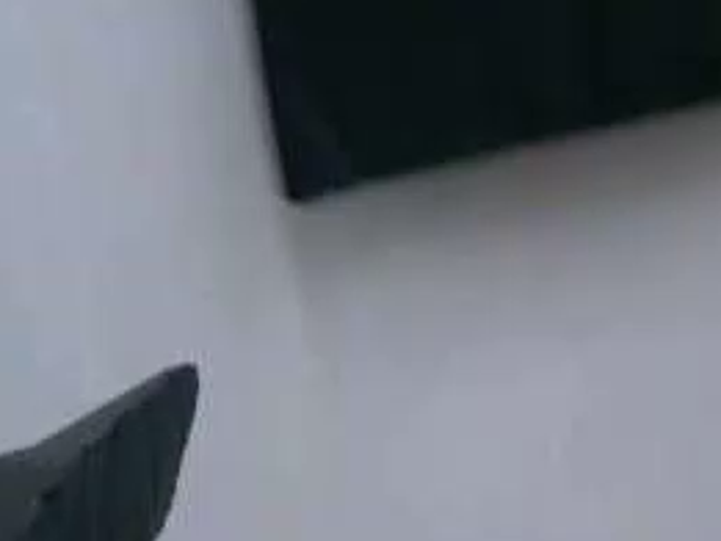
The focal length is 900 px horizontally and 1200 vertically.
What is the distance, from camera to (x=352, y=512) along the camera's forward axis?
398mm

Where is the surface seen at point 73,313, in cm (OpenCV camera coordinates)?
(-10.5, 1.3, 34.8)

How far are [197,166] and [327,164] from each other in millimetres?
48

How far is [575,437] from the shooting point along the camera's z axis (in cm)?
41.5

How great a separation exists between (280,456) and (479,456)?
92 millimetres

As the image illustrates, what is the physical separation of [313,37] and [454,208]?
0.277 ft

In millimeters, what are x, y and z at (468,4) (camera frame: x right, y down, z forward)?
(40, -71, 329)

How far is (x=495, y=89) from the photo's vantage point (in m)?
0.34

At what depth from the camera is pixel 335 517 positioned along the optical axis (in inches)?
15.61

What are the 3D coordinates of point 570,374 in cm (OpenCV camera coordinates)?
(9.8, 3.6, 40.5)

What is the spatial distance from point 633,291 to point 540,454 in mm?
72

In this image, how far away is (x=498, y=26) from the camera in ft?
1.10

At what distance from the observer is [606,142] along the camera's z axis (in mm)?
381

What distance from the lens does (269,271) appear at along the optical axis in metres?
0.36

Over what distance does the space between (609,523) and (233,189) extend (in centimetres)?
22.4

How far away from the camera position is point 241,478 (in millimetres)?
381

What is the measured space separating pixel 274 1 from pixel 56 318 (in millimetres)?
121

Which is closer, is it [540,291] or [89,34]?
[89,34]

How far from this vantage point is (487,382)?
39.7 centimetres
